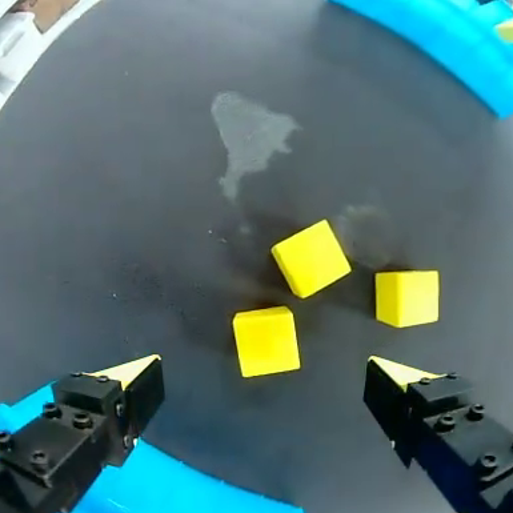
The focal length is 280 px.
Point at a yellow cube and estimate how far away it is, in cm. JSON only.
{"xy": [311, 259], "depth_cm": 13.7}
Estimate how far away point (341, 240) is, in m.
0.169
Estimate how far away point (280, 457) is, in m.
0.162
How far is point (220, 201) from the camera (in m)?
0.164
